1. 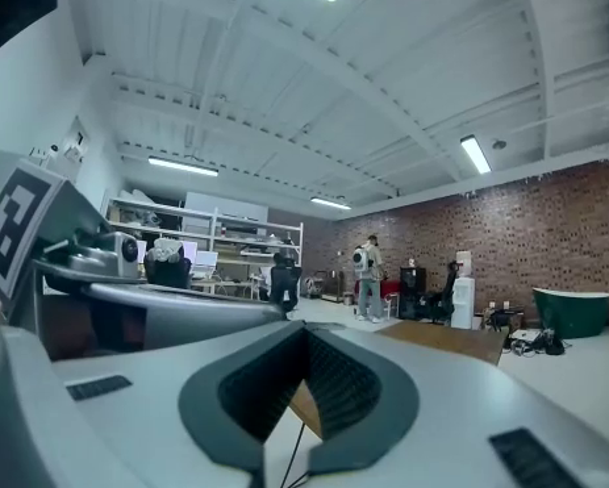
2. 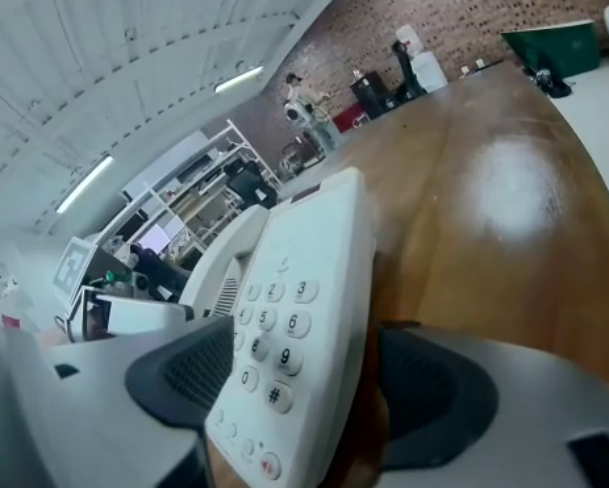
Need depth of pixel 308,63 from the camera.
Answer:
Close to 2.97 metres.
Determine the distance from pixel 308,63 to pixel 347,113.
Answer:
Close to 1.43 metres.
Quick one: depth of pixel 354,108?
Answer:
2.83 metres, roughly.
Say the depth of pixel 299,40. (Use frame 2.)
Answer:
Looks like 2.62 metres.
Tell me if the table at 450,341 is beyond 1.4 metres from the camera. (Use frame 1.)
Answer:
no
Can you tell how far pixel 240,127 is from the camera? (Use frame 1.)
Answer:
Roughly 2.35 metres.
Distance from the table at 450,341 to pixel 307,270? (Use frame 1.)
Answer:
It comes to 5.40 metres.
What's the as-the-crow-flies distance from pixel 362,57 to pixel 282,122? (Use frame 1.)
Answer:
1.32 metres
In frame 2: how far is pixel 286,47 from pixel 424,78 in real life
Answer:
That's roughly 2.84 metres.
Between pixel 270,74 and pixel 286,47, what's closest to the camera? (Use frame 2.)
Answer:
That's pixel 286,47.
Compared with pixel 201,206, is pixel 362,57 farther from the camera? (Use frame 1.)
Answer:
no
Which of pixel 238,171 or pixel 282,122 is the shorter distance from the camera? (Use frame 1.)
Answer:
Should be pixel 282,122.
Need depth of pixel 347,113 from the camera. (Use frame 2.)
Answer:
That's 2.95 metres.
